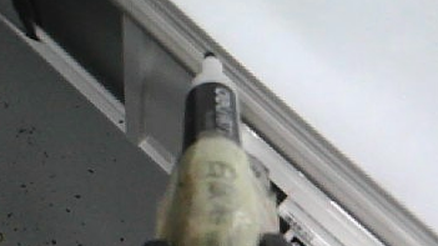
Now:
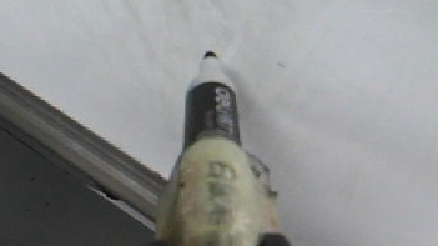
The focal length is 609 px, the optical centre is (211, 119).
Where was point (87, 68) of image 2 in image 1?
out of view
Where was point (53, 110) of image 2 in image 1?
out of view
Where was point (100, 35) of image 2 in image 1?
out of view
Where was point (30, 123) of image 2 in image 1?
out of view
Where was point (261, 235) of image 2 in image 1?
on the gripper
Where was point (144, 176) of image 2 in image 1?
out of view
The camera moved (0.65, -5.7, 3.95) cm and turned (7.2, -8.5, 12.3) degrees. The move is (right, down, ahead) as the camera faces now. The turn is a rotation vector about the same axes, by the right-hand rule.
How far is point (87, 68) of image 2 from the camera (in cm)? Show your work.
Match in image 1: out of view, so can't triangulate
Depth ~ 25.0 cm
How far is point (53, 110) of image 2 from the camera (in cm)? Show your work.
Match in image 1: out of view, so can't triangulate
Depth ~ 26.8 cm
